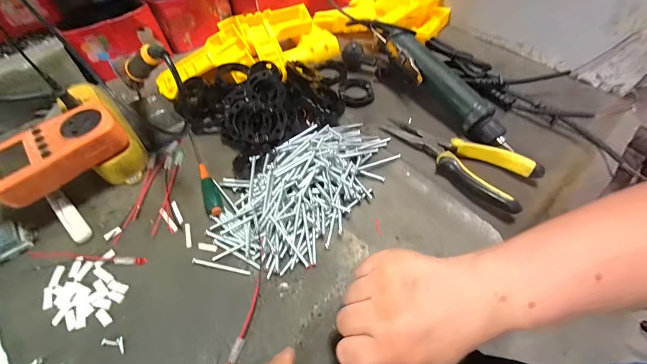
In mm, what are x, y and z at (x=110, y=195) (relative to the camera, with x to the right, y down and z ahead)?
(-249, 16, 344)

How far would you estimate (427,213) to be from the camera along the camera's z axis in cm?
32.5

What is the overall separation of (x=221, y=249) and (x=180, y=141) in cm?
17.5

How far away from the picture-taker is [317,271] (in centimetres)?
28.5

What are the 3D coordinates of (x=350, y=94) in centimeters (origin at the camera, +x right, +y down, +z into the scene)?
(4.2, -13.3, 45.1)

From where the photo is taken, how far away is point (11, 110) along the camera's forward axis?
0.42 metres

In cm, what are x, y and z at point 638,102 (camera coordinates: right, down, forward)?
(48.5, -12.2, 45.4)

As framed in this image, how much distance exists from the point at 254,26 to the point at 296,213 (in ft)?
1.20

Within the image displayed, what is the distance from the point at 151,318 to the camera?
10.64 inches

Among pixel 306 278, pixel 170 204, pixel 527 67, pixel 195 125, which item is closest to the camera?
pixel 306 278

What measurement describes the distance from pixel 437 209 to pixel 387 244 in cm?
7.2

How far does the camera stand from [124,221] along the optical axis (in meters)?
0.33

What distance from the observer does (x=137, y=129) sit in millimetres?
406

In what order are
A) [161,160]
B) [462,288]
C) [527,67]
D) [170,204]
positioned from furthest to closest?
[527,67]
[161,160]
[170,204]
[462,288]

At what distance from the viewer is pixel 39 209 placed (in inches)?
13.53

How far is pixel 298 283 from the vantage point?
0.28m

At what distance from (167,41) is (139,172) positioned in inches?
11.39

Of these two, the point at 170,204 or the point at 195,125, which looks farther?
the point at 195,125

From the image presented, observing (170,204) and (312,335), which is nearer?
(312,335)

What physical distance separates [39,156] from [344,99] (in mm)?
356

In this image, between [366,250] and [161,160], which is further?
[161,160]

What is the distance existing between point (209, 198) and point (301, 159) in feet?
0.37

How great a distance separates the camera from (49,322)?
0.27 m
